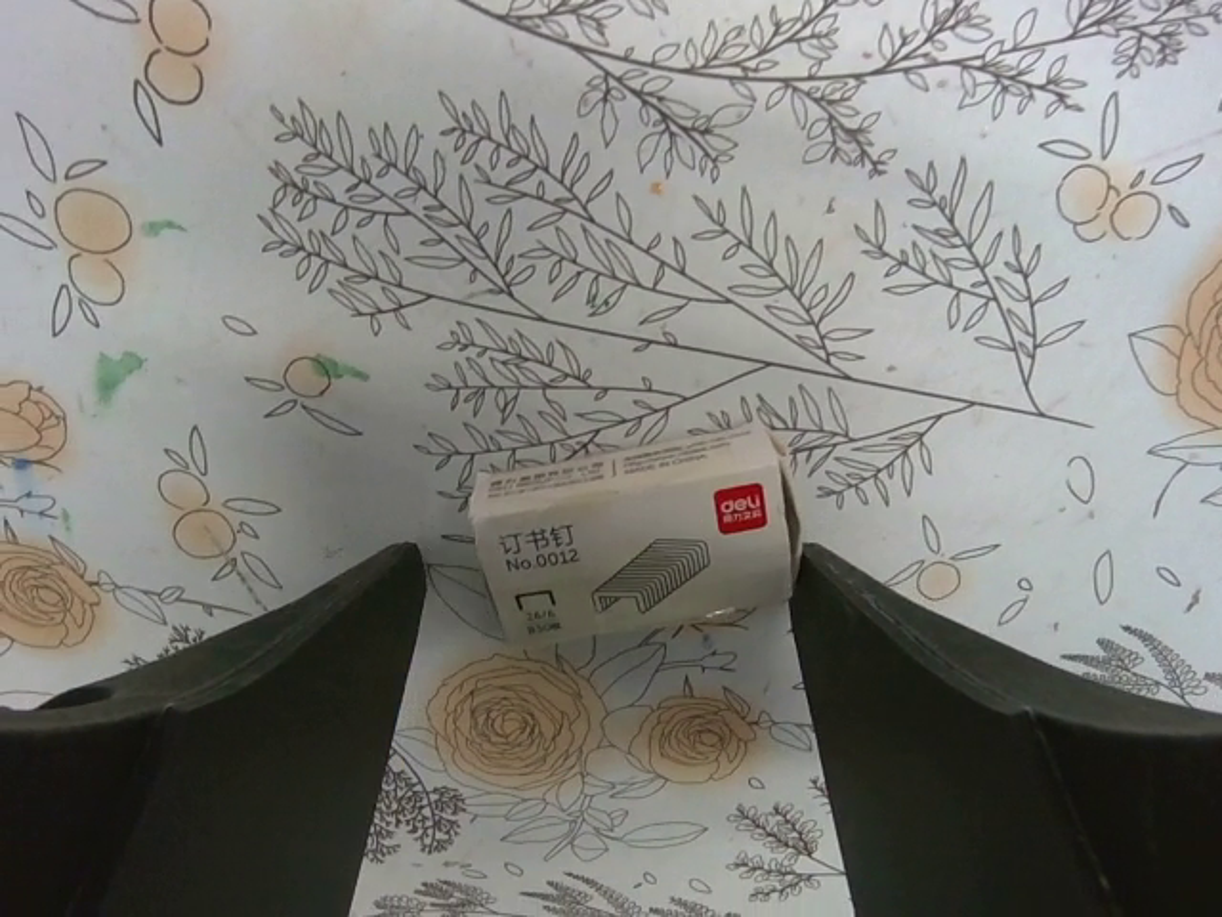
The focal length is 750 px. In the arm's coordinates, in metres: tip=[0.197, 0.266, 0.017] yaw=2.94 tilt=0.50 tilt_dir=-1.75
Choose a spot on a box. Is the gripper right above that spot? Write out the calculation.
Box: pixel (663, 533)
Where the gripper would land: (604, 563)
Error right in the image ≈ 0.011 m
Error up in the image ≈ 0.013 m
Image right, in the arm's axes = (cos(yaw), sin(yaw)) = (cos(2.94), sin(2.94)) = (-0.980, 0.200)
Image up, in the arm's axes = (-sin(yaw), cos(yaw)) = (-0.200, -0.980)
Move = error right * image right + error up * image up = 0.011 * (-0.980, 0.200) + 0.013 * (-0.200, -0.980) = (-0.013, -0.011) m
New position = tip + move = (0.197, 0.266) + (-0.013, -0.011) = (0.184, 0.255) m
Length of the move = sqrt((-0.013)^2 + (-0.011)^2) = 0.017 m
Lined up (within 0.02 m)? 0.017 < 0.02, so yes
